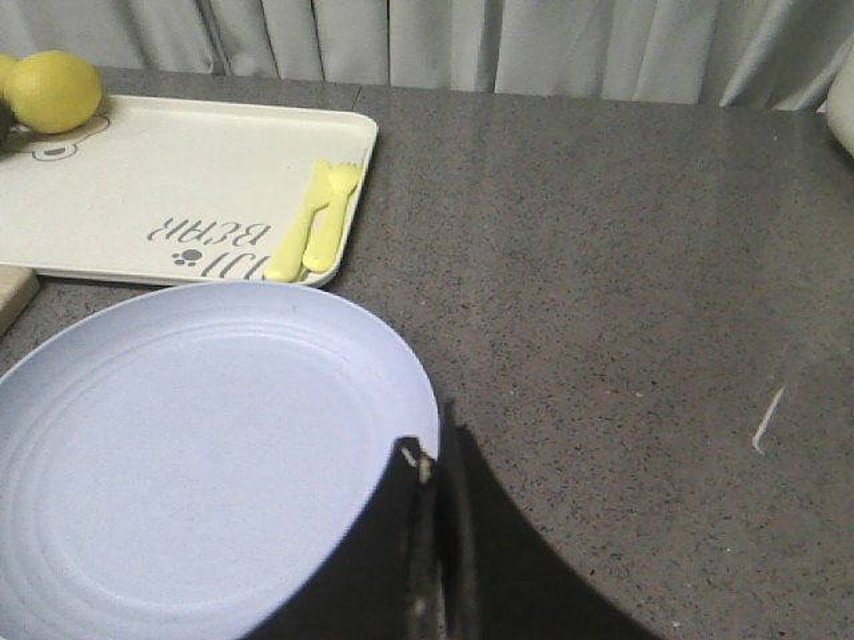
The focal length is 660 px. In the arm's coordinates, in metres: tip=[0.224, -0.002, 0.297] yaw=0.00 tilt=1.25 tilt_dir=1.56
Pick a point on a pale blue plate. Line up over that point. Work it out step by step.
Pale blue plate: at (188, 455)
Going straight down, the gripper lands: below the picture
Offset right in the picture ≈ -0.125 m
Offset up in the picture ≈ 0.148 m
Picture right, in the arm's axes = (cos(yaw), sin(yaw)) = (cos(0.00), sin(0.00)) = (1.000, 0.000)
Picture up, in the arm's axes = (-sin(yaw), cos(yaw)) = (0.000, 1.000)
Move = offset right × picture right + offset up × picture up = -0.125 × (1.000, 0.000) + 0.148 × (0.000, 1.000) = (-0.125, 0.148) m
Goal = tip + move = (0.224, -0.002) + (-0.125, 0.148) = (0.099, 0.146) m
Length of the move = √((-0.125)² + 0.148²) = 0.194 m
Lined up before the move (within 0.02 m)? 0.194 ≥ 0.02, so no
